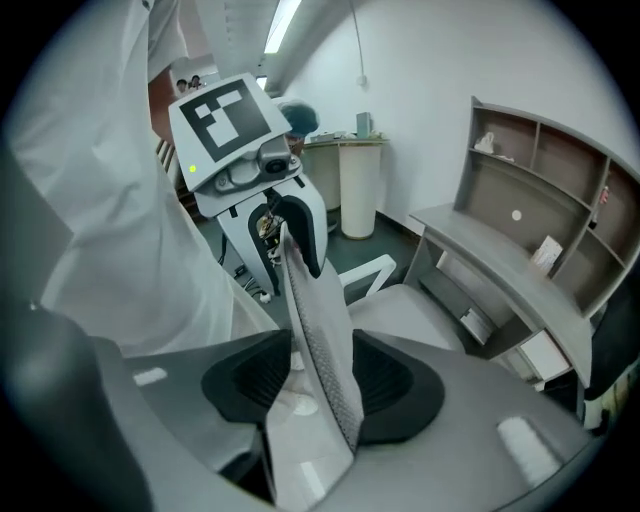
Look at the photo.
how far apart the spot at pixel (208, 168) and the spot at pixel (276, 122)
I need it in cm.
6.2 cm
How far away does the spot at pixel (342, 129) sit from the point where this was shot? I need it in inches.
55.9 in
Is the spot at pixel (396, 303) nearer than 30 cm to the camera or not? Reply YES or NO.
NO
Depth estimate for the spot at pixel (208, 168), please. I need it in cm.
8.2 cm
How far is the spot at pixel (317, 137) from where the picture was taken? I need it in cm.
116.6 cm
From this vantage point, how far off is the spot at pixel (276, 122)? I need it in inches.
3.6 in
